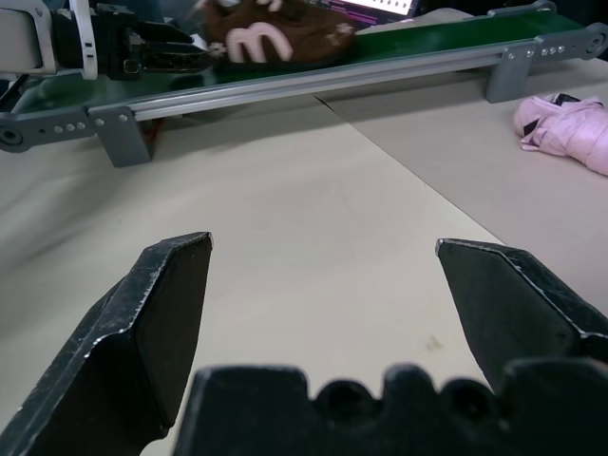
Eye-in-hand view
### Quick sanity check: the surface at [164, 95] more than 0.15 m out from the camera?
yes

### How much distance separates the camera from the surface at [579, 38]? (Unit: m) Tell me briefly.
It's roughly 0.412 m from the lens.

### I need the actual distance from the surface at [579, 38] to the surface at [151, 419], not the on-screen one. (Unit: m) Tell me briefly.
0.541 m or so.

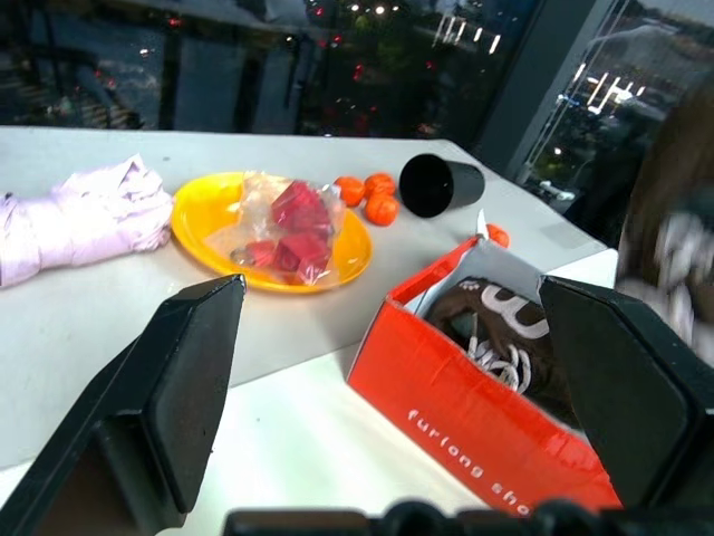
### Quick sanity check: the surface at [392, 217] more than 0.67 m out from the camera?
no

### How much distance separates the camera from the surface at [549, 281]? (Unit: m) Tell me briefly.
It's roughly 0.104 m from the lens.

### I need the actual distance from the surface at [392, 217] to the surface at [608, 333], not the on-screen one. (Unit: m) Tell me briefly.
0.463 m or so.

